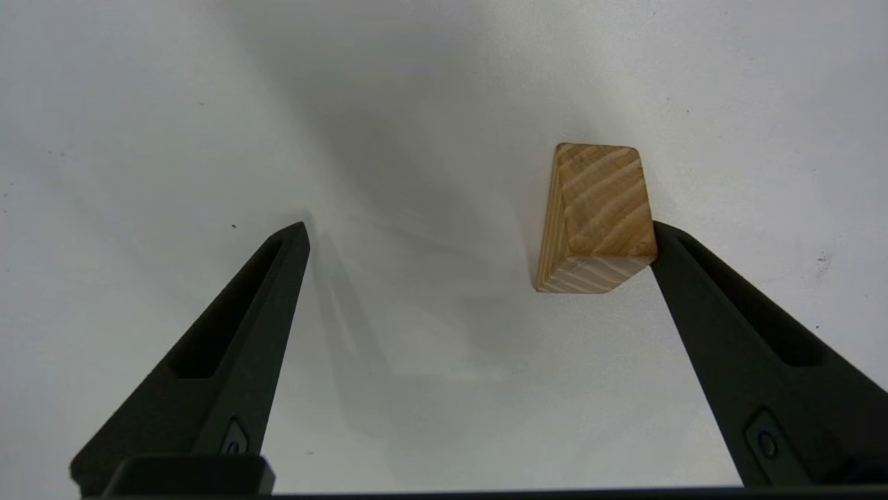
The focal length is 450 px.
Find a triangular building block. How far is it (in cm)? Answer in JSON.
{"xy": [596, 215], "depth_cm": 12.2}
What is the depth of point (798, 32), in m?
0.12
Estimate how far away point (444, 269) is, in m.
0.14
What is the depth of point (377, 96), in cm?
12.1
